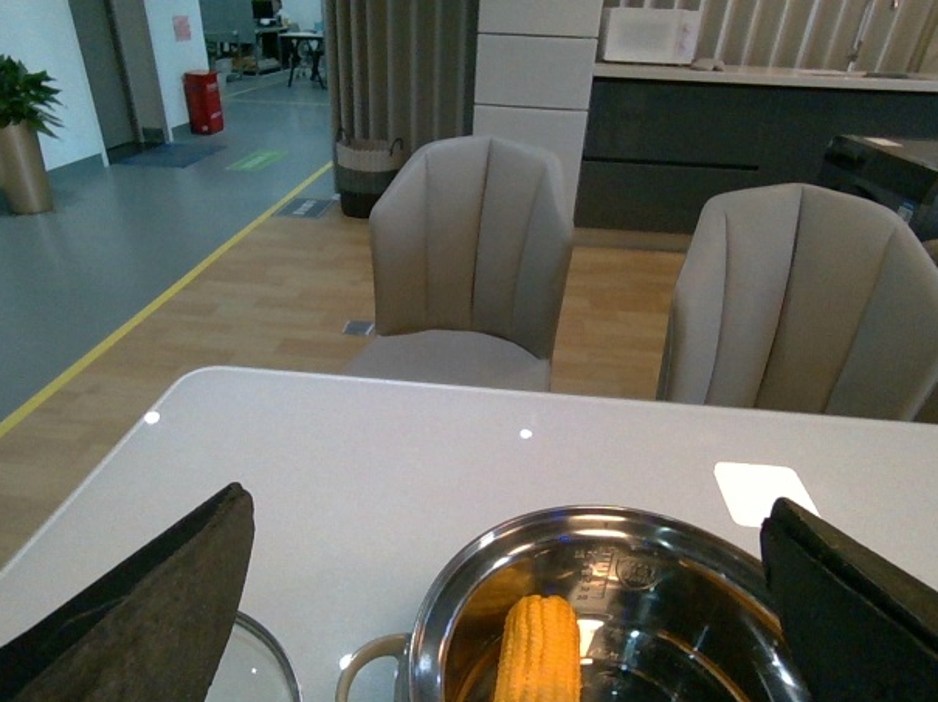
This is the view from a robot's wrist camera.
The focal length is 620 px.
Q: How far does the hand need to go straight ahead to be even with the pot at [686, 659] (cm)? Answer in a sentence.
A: Ignoring sideways offset, the pot at [686, 659] is ahead of the fingertips along the gripper's axis by 17.8 cm.
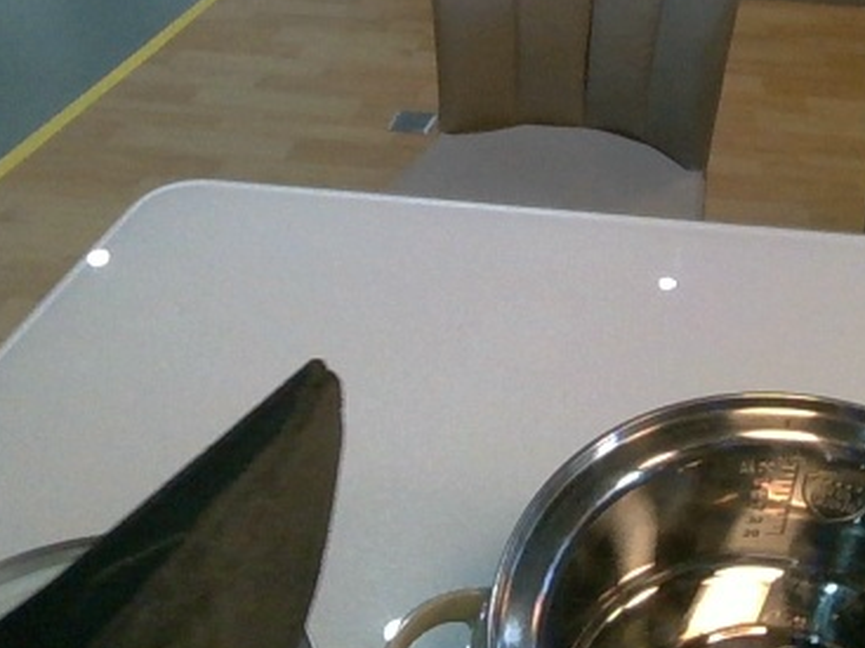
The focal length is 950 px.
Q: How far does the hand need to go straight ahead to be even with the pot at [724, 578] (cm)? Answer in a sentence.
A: Ignoring sideways offset, the pot at [724, 578] is ahead of the fingertips along the gripper's axis by 19.4 cm.
